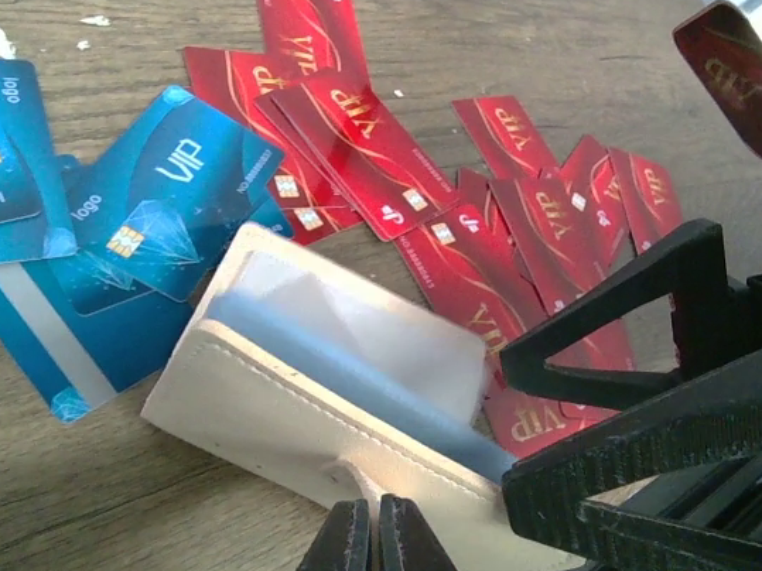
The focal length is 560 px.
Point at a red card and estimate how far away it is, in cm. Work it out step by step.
Position in the image: (512, 146)
Endpoints: (482, 98), (530, 175)
Size in pixels = √((530 - 482)² + (175 - 98)²) = 91 px
Actual size ≈ 5.4 cm
Distance from the camera = focal length × actual size / size in pixels = 560 × 5.4 / 91 = 33.2 cm
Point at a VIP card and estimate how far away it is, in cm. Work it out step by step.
Position in the image: (373, 160)
Endpoints: (304, 79), (425, 221)
Size in pixels = √((425 - 304)² + (221 - 79)²) = 187 px
Actual size ≈ 8.9 cm
Distance from the camera = focal length × actual size / size in pixels = 560 × 8.9 / 187 = 26.7 cm
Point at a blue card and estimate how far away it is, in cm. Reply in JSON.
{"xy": [157, 207], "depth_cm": 20.0}
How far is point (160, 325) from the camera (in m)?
0.18
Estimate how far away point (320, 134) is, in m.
0.25
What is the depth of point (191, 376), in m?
0.12
